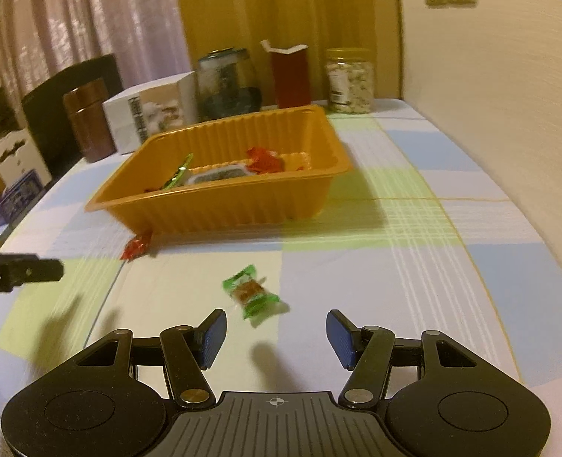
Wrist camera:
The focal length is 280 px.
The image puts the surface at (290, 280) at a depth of 22.5 centimeters.
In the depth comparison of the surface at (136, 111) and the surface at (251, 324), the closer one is the surface at (251, 324).
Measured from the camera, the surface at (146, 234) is 27.8 centimeters away.
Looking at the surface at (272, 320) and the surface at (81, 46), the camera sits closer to the surface at (272, 320).
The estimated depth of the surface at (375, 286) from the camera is 20.9 centimeters.
